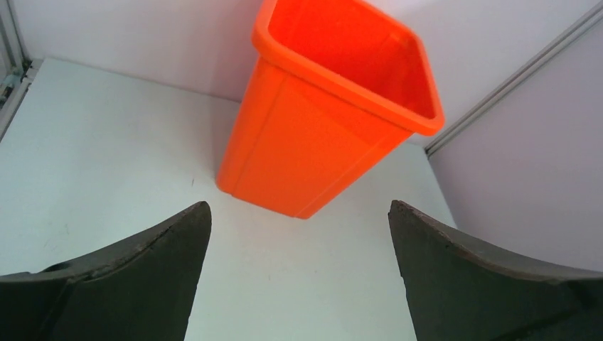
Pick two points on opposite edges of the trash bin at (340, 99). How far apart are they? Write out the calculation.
Real span ≈ 27.0 cm
Edges: (247, 88), (432, 134)
Span in the image = √((432 − 247)² + (134 − 88)²) = 191 px
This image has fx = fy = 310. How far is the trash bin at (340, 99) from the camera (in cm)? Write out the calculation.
Depth = focal length × real span ÷ span in the image = 310 × 27.0 ÷ 191 = 43.8 cm
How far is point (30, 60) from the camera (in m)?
0.64
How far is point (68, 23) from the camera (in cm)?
59.6
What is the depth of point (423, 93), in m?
0.50
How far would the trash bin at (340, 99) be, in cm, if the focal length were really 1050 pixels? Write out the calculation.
Depth = focal length × real span ÷ span in the image = 1050 × 27.0 ÷ 191 = 148.4 cm
